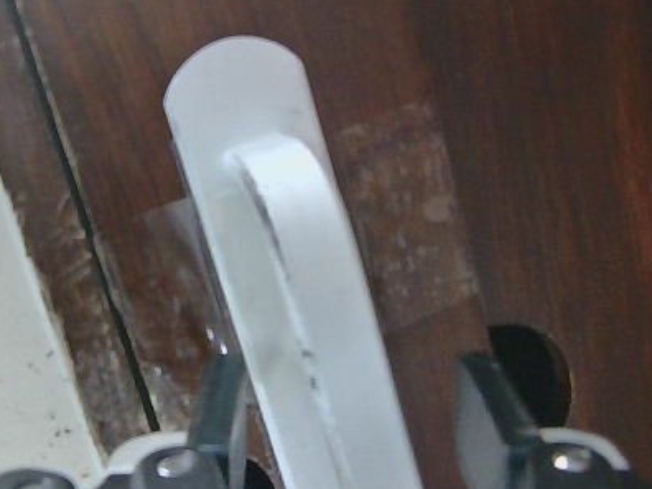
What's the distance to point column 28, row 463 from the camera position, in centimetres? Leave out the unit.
17.0

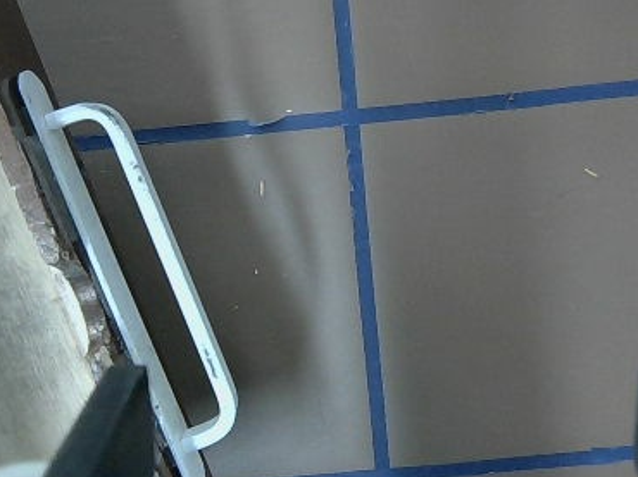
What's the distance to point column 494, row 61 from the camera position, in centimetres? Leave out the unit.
48.3

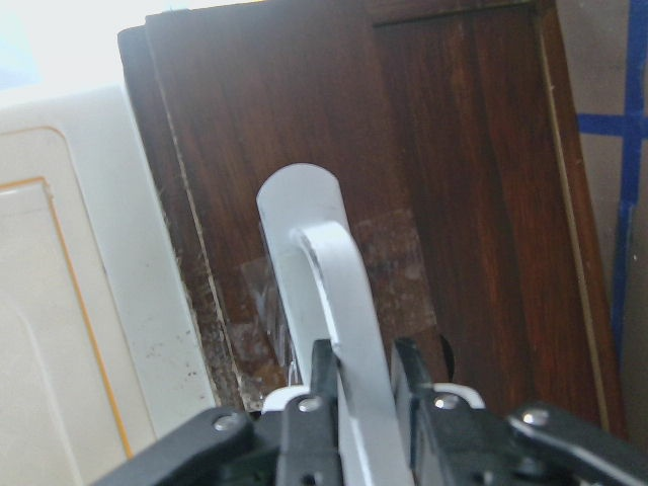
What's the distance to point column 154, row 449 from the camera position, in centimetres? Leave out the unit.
9.4

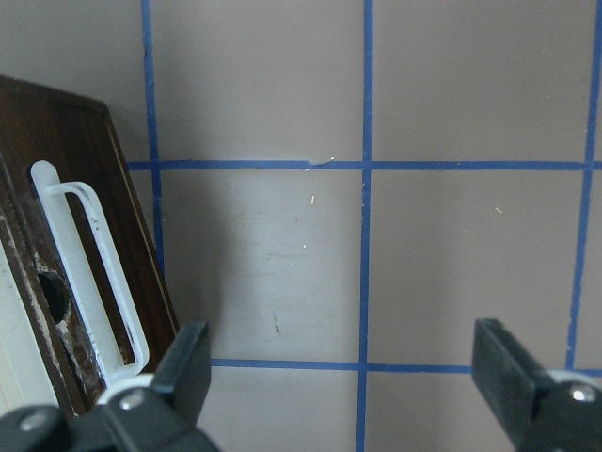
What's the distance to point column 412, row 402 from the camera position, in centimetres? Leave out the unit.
52.3

